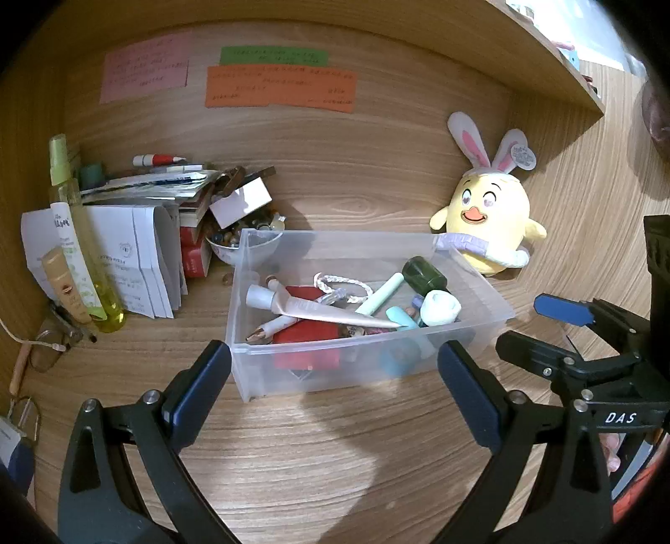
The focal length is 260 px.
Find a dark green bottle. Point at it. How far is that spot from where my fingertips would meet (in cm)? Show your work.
Where the fingertips would meet: at (334, 338), depth ≈ 13.1 cm
Dark green bottle: at (424, 278), depth ≈ 30.9 cm
Forward = object depth - fingertip depth = 30.9 - 13.1 = 17.8 cm
Right of the fingertips ≈ 11.2 cm
Down from the fingertips ≈ -2.5 cm
Distance = √(forward² + right² + down²) = √(17.8² + 11.2² + (-2.5)²) = 21.2 cm
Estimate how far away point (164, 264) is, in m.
0.22
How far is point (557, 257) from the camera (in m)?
0.32
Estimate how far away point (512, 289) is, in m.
0.38
